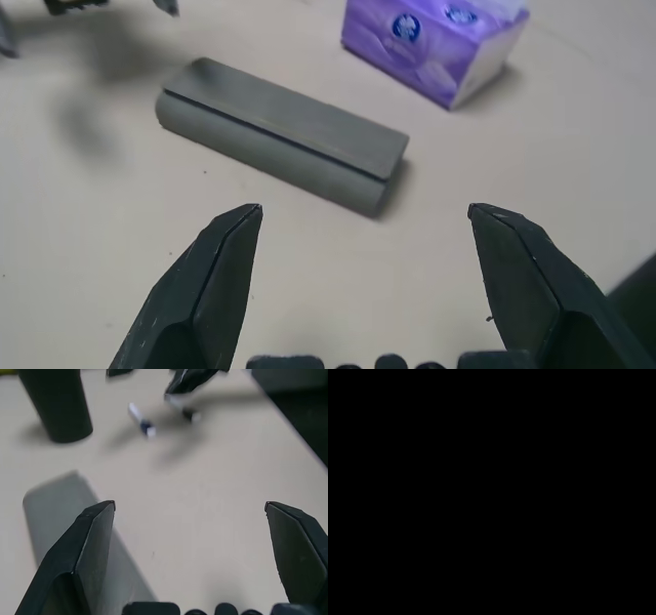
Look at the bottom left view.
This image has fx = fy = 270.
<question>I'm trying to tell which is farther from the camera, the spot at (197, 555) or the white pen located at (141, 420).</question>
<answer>the white pen located at (141, 420)</answer>
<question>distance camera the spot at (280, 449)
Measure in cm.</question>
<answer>29.0 cm</answer>
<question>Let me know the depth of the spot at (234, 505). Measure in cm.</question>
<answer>23.2 cm</answer>
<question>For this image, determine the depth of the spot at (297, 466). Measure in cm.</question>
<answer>26.3 cm</answer>
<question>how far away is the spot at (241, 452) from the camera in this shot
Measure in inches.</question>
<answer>11.6 in</answer>
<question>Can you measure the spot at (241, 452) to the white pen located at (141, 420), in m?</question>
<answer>0.152 m</answer>
